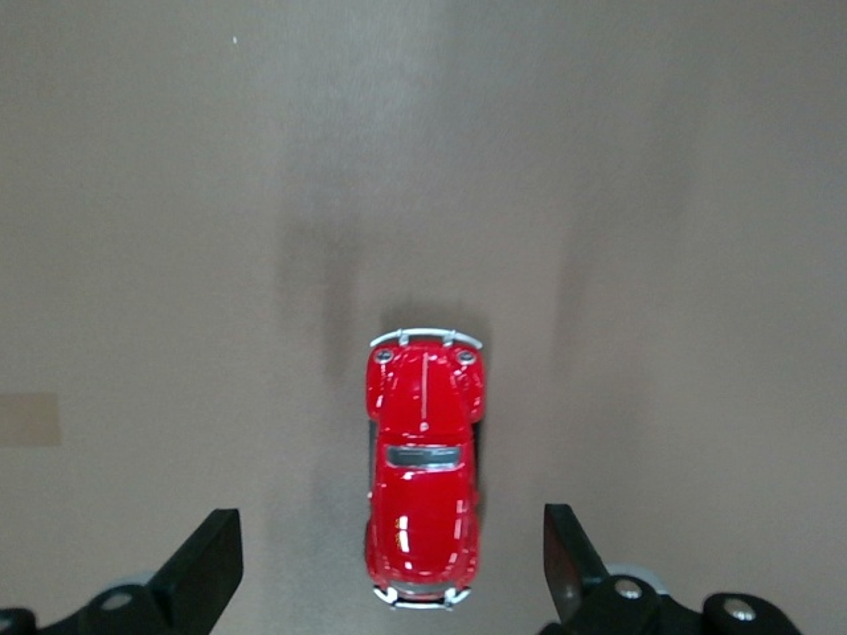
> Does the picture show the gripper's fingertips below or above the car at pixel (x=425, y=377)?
below
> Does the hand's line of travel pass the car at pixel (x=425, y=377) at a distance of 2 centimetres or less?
nope
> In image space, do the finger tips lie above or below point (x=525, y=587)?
above
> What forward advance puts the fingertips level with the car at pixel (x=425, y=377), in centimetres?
~2.6 centimetres
